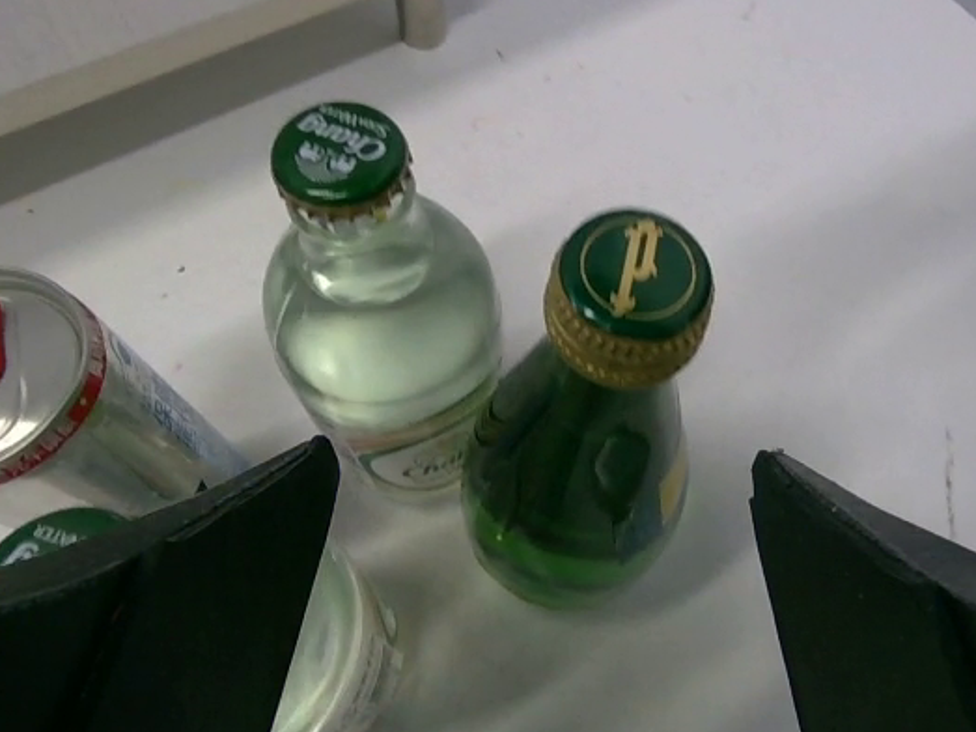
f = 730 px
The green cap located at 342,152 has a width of 27 millimeters.
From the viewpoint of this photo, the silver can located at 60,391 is 159 millimeters away.
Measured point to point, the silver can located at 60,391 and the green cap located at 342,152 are 83 millimeters apart.
